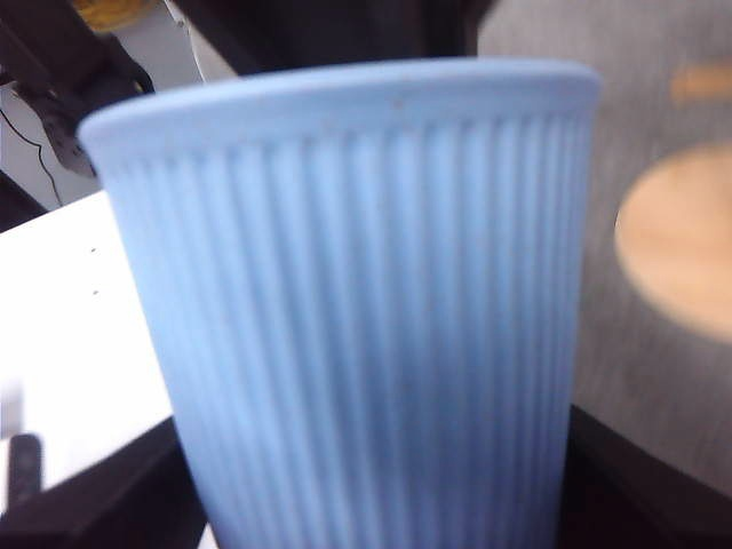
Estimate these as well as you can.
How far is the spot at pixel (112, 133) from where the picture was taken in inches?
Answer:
2.4 inches
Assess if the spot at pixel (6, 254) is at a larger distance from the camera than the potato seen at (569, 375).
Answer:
No potato in view, so I can't say.
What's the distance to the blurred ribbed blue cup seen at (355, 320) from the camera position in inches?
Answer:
2.5 inches
